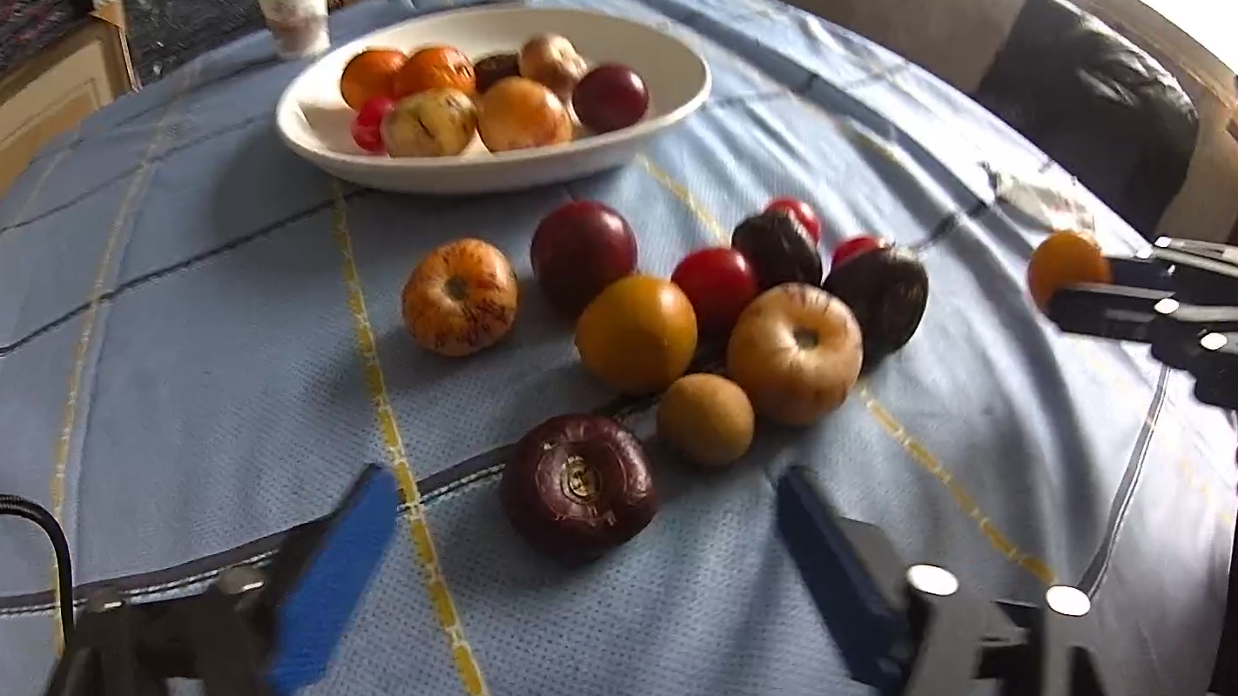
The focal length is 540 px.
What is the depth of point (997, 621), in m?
0.05
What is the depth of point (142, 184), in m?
0.27
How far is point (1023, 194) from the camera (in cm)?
27.5
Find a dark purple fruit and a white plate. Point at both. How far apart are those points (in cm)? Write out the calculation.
Dark purple fruit: at (575, 485), depth ≈ 13.4 cm
White plate: at (313, 119), depth ≈ 26.9 cm
Difference in the image plane ≈ 22.7 cm
Depth difference = 26.9 - 13.4 = 13.5 cm
Distance = √(difference in the image plane² + depth difference²) = √(22.7² + 13.5²) = 26.4 cm
